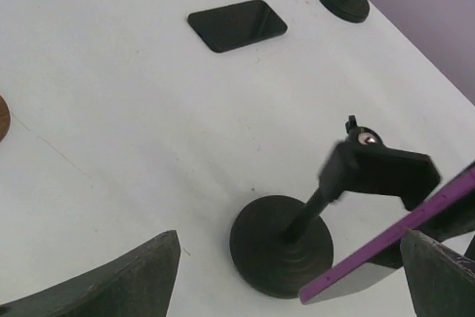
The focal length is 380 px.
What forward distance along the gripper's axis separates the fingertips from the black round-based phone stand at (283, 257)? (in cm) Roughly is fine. Approx. 11 cm
